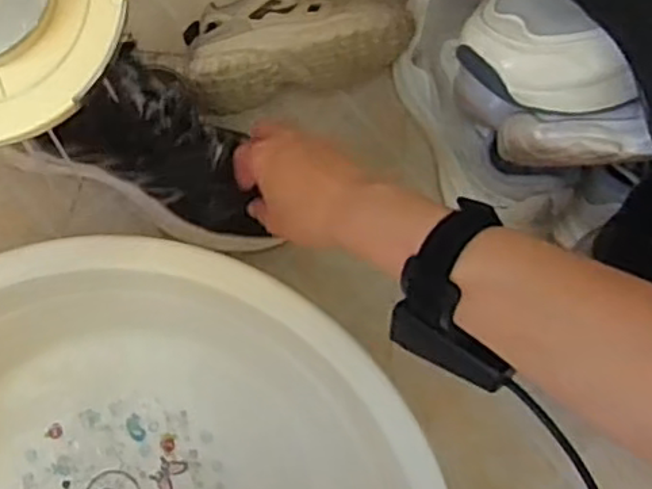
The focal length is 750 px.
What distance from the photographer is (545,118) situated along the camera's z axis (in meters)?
0.49

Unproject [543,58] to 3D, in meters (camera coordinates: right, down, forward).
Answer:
(0.122, -0.108, 0.454)

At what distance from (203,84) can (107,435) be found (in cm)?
30.5

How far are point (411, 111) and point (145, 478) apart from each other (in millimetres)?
388

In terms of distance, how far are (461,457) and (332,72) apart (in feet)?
1.13

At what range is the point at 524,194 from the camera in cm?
61.5

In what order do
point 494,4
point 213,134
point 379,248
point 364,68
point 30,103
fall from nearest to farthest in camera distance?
1. point 30,103
2. point 379,248
3. point 494,4
4. point 213,134
5. point 364,68

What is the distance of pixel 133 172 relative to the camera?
574mm

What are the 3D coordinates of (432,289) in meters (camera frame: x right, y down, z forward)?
(0.053, 0.022, 0.414)

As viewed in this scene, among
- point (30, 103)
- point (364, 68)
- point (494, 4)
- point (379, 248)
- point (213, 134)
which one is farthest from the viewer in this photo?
point (364, 68)

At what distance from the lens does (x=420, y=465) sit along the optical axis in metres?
0.50

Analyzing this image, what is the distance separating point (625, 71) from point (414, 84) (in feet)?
0.78

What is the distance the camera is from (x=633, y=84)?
0.46 metres

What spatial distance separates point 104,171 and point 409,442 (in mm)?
308

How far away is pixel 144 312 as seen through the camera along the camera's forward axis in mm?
600

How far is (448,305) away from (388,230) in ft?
0.17

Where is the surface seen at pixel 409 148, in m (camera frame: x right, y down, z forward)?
(0.071, -0.087, 0.694)

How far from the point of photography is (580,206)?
2.150 ft

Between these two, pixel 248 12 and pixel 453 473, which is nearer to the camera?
pixel 248 12

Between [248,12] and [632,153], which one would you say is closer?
[632,153]

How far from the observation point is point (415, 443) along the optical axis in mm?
505

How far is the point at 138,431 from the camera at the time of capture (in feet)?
2.07

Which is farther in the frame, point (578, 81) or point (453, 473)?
point (453, 473)
